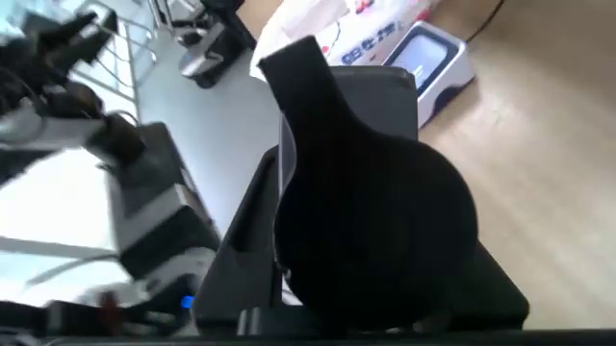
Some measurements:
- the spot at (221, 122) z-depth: 2054 millimetres.
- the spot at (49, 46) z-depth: 447 millimetres.
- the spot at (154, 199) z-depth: 512 millimetres.
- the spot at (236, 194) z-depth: 1739 millimetres.
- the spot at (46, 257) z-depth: 1776 millimetres.
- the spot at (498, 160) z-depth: 376 millimetres.
